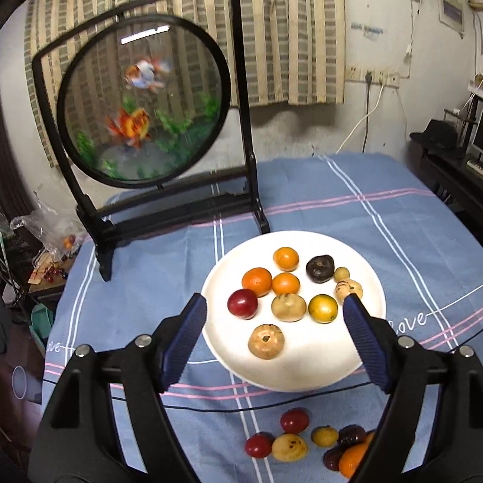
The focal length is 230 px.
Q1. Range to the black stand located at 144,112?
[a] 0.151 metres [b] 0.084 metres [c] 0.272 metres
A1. [c] 0.272 metres

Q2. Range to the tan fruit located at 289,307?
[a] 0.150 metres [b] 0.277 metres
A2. [b] 0.277 metres

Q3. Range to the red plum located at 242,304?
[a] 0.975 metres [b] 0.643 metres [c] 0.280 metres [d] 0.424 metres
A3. [c] 0.280 metres

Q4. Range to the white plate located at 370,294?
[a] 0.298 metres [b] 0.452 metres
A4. [a] 0.298 metres

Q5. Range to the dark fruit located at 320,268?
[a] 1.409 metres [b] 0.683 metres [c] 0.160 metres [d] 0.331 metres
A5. [d] 0.331 metres

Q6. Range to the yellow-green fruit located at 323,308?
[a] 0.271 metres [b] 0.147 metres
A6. [a] 0.271 metres

